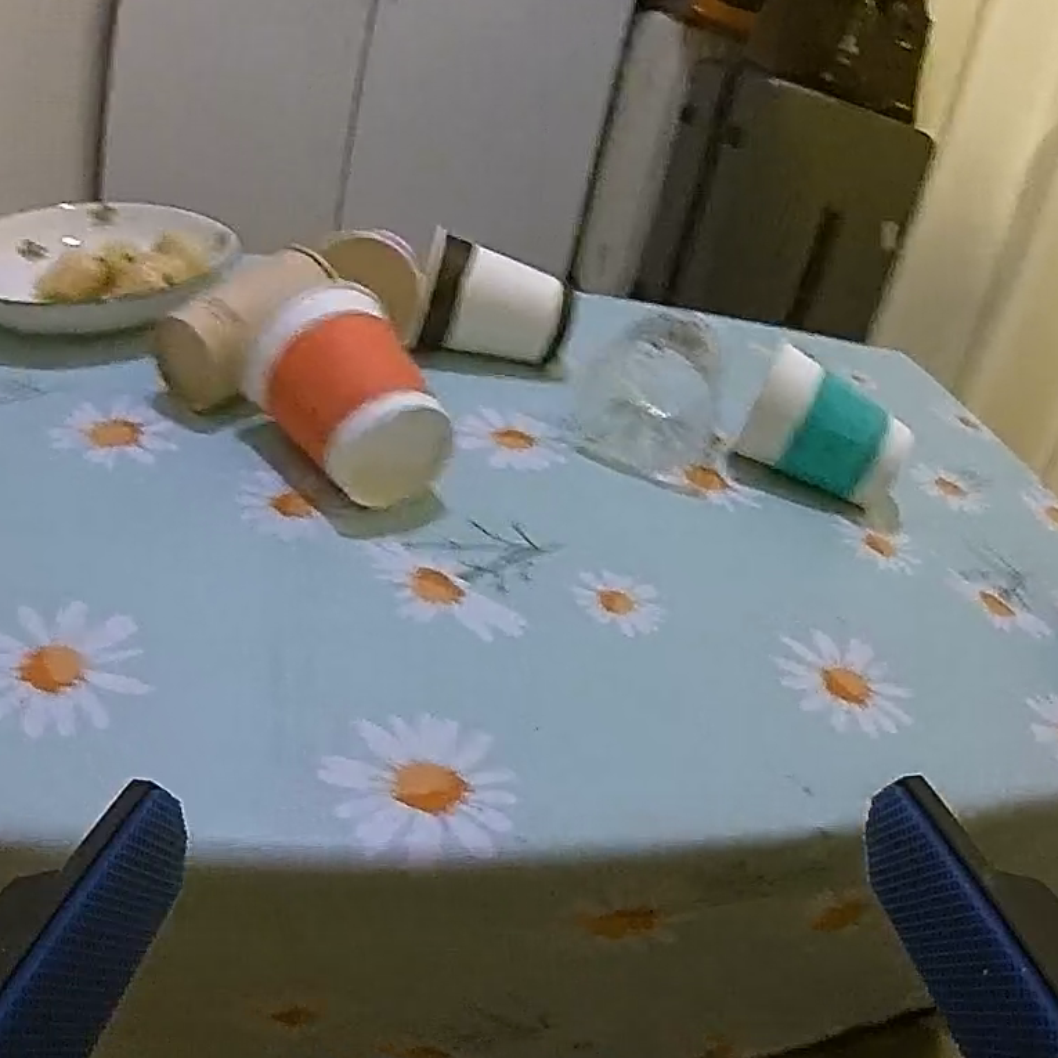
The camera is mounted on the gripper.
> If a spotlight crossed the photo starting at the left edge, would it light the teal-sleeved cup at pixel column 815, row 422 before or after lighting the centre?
after
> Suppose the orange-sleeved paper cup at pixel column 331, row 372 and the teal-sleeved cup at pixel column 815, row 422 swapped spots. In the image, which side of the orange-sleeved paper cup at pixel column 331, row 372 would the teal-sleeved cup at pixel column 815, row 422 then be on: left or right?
left
